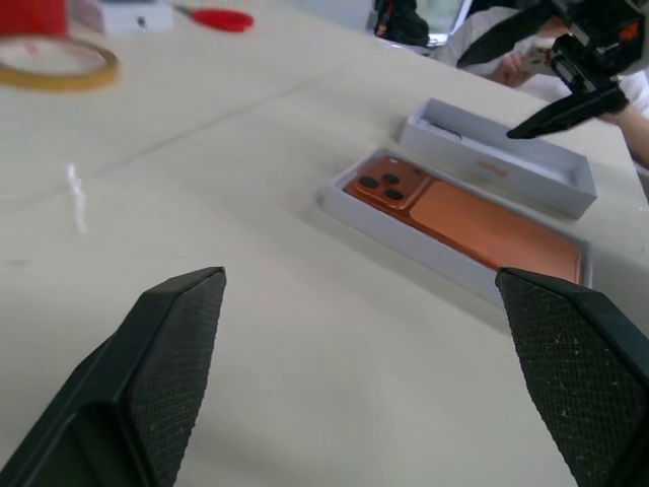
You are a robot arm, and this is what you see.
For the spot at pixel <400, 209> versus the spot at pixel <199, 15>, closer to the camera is the spot at pixel <400, 209>.
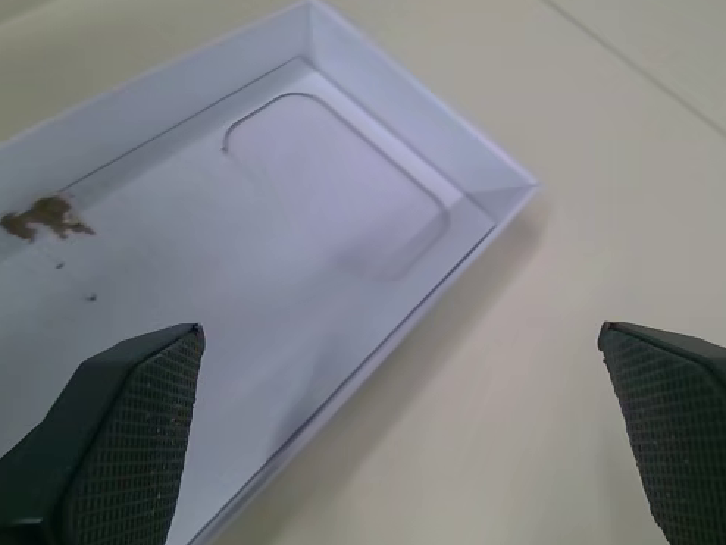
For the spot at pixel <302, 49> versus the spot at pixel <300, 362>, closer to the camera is the spot at pixel <300, 362>.
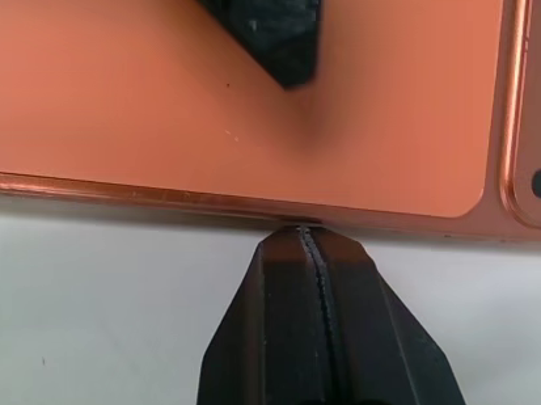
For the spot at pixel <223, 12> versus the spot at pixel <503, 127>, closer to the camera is the spot at pixel <223, 12>.
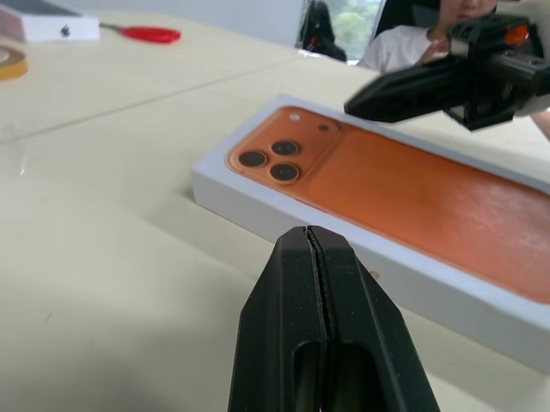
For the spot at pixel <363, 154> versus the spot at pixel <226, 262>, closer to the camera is the spot at pixel <226, 262>.
